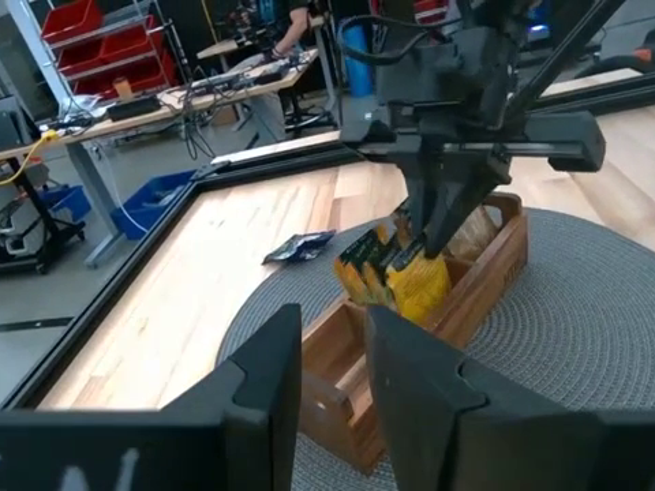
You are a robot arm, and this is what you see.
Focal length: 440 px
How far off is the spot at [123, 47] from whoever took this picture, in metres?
Around 3.893 metres.
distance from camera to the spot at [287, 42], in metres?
Its depth is about 2.561 metres.
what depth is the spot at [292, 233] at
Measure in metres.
Around 0.552 metres.
